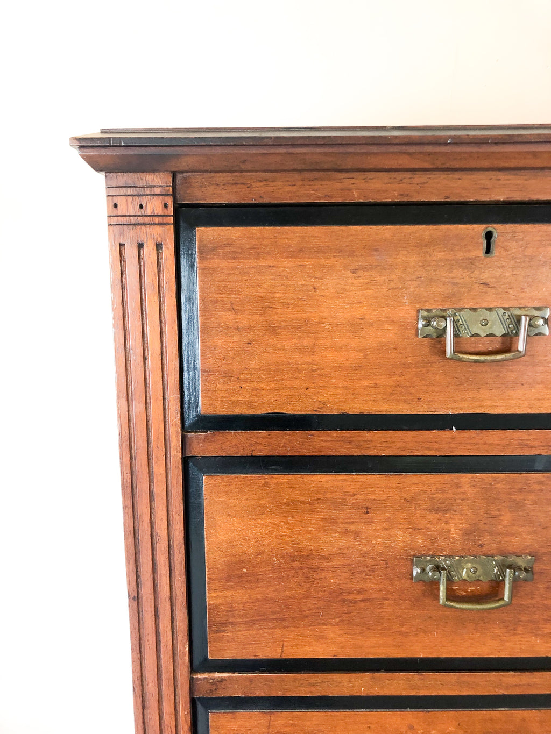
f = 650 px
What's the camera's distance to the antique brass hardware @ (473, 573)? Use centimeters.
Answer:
62.6 centimeters
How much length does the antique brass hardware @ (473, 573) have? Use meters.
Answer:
0.114 meters
